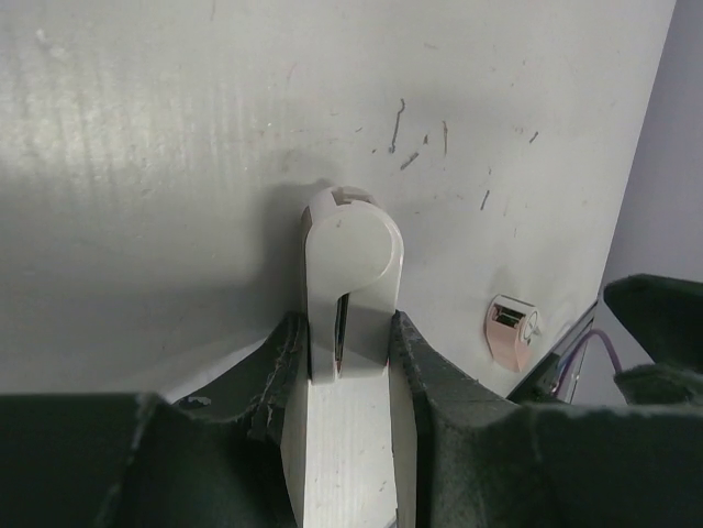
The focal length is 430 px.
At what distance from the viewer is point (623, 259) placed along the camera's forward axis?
2.012 feet

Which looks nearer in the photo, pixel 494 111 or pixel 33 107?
pixel 33 107

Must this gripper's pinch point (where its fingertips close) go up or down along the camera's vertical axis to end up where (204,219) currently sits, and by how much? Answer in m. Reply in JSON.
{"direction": "up", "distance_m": 0.031}

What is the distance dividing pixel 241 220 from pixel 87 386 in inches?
2.28

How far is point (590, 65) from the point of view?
0.324 metres

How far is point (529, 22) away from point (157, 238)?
228 millimetres

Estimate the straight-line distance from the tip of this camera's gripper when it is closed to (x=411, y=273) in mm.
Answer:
66

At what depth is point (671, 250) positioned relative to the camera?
0.577 metres

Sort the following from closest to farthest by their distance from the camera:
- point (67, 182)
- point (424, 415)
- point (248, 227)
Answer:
point (424, 415)
point (67, 182)
point (248, 227)

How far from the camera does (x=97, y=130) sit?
0.301 feet

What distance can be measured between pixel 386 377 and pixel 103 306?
5.67 inches

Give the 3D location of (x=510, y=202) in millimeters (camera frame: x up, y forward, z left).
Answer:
(42, 276, -102)

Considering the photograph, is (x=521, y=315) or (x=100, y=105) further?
(x=521, y=315)

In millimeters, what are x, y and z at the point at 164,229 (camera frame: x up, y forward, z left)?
(10, 109, 48)

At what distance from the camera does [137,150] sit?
3.91 inches

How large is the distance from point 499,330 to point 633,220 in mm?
431

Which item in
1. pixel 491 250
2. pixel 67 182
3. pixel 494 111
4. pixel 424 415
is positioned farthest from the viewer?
pixel 491 250

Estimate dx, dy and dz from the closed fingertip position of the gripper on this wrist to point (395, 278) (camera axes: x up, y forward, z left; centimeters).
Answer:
(1.5, -2.0, -1.3)

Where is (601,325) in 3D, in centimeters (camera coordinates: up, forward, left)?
(-8.8, 66.7, -38.9)

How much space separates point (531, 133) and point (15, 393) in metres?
0.283

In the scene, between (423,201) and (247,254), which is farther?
(423,201)

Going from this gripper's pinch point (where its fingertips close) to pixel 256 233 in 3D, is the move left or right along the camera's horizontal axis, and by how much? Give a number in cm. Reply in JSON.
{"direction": "left", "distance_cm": 2.9}

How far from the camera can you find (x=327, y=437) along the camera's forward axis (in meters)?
0.191

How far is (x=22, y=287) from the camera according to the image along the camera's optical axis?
0.089 metres

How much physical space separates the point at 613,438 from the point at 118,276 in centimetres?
10.5

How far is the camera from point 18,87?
0.080 meters

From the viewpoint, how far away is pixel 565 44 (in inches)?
10.85
